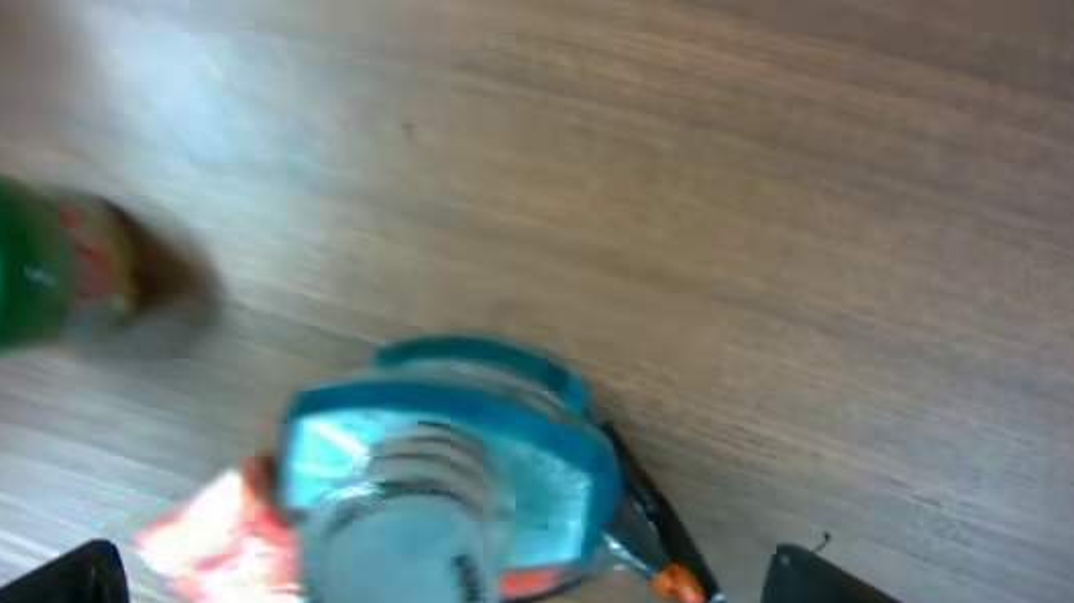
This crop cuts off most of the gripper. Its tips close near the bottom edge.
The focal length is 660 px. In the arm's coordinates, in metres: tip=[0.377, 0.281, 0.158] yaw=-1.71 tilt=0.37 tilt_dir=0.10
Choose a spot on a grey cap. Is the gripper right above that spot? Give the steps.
Grey cap: pixel (400, 559)
Where the gripper would land: (446, 557)
Error right in the image ≈ -0.007 m
Error up in the image ≈ 0.000 m
Image right, in the arm's axes = (cos(yaw), sin(yaw)) = (cos(-1.71), sin(-1.71)) = (-0.139, -0.990)
Image up, in the arm's axes = (-sin(yaw), cos(yaw)) = (0.990, -0.139)
Move = error right × image right + error up × image up = -0.007 × (-0.139, -0.990) + 0.000 × (0.990, -0.139) = (0.001, 0.007) m
Goal = tip + move = (0.377, 0.281) + (0.001, 0.007) = (0.378, 0.288) m
Distance to move = √(0.001² + 0.007²) = 0.007 m
Lined up (within 0.02 m)? 0.007 < 0.02, so yes
